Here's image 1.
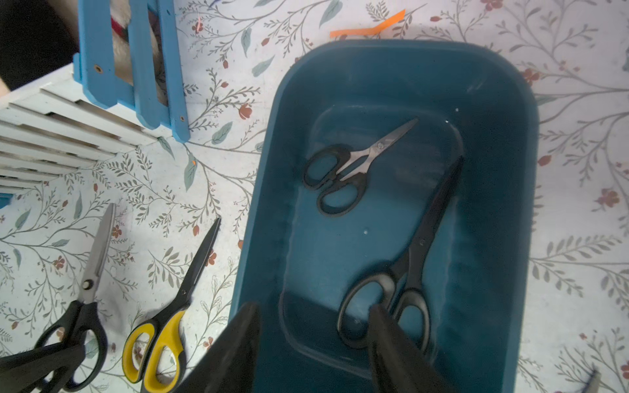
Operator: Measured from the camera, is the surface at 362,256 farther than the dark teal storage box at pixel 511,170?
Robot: Yes.
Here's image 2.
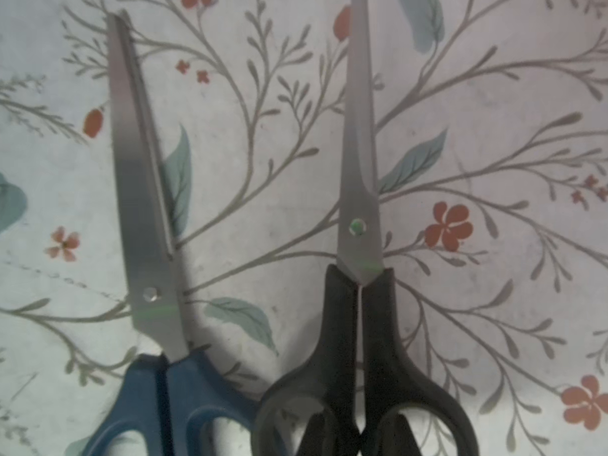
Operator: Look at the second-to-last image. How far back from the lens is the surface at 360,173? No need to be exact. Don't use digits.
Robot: Twenty-one centimetres.
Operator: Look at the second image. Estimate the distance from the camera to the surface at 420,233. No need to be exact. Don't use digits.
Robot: Eleven centimetres.
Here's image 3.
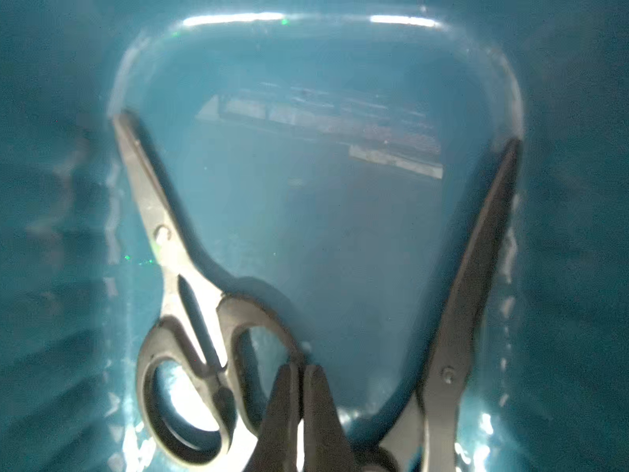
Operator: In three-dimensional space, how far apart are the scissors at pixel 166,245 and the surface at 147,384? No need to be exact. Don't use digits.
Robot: Six centimetres.
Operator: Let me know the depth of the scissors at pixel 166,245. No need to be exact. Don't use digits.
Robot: Ten centimetres.
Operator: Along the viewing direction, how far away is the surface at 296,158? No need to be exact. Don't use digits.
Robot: Nine centimetres.
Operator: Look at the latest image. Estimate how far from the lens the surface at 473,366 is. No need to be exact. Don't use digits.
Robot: Ten centimetres.
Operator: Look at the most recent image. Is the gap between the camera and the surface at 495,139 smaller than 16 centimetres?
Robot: Yes.
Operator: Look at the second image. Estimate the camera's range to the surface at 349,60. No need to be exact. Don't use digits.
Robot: Eleven centimetres.
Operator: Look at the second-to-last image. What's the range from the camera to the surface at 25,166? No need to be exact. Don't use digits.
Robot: Twelve centimetres.
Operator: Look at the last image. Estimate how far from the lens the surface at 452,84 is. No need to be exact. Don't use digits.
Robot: Nine centimetres.
